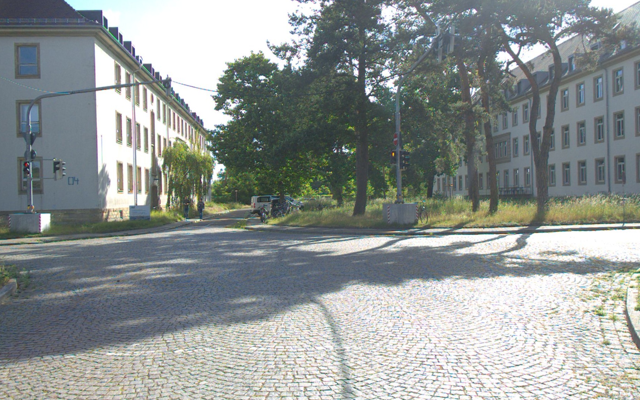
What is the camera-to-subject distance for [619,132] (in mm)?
48284

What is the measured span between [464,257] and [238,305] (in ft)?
25.2

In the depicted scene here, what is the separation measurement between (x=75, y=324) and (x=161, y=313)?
1068 mm

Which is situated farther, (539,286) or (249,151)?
(249,151)

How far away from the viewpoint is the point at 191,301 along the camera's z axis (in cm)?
871

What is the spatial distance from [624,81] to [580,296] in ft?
148

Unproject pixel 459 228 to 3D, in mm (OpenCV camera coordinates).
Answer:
(6058, 1178, 25095)

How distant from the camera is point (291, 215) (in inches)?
1354

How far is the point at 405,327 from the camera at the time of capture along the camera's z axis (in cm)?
667

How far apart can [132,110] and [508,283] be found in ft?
136

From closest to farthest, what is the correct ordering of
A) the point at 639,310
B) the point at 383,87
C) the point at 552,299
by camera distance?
the point at 639,310 < the point at 552,299 < the point at 383,87

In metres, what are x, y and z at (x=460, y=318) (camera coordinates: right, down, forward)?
(1.75, 1.41, 7.19)

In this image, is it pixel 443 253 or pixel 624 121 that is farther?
pixel 624 121

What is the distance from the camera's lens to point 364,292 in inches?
364

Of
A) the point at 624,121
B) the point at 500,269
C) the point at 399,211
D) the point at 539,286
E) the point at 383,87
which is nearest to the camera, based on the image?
the point at 539,286

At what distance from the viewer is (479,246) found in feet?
55.7

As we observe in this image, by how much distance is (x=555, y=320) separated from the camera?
714cm

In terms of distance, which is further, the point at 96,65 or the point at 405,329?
the point at 96,65

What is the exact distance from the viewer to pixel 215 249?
17878 millimetres

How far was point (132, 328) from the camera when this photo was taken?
6.93m

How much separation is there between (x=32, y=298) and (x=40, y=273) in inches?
149

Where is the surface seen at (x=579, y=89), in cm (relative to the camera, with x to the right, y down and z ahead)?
(2452, -995, 5458)

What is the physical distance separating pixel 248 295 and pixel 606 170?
160 feet
